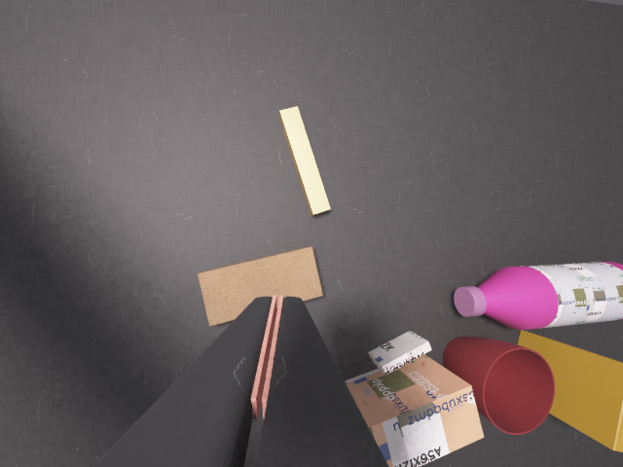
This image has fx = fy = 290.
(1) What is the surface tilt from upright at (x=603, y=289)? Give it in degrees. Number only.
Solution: 74
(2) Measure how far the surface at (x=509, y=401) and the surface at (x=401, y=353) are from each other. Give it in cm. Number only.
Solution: 12.3
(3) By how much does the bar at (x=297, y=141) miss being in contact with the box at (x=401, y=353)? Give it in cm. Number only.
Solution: 15.7
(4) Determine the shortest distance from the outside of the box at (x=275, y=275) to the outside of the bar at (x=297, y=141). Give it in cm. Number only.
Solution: 3.2
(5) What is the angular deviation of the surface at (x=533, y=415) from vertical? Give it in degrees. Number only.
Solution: 2
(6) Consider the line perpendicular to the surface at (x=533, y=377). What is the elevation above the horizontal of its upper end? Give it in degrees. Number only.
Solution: 6
